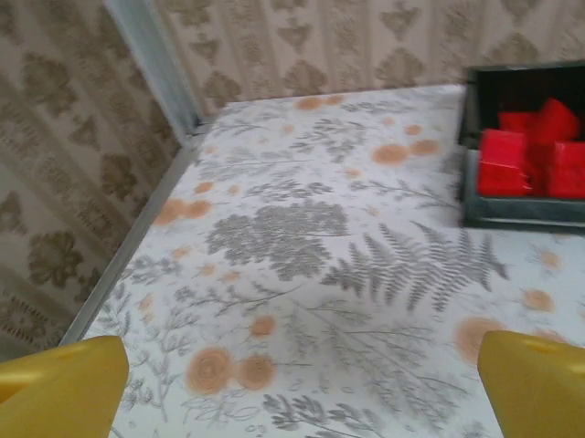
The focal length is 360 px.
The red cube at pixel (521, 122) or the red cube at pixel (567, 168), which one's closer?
the red cube at pixel (567, 168)
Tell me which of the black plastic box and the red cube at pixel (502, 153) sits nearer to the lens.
the red cube
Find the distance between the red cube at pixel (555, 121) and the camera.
roughly 0.341 m
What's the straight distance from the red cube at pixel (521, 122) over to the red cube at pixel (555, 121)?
roughly 0.037 m
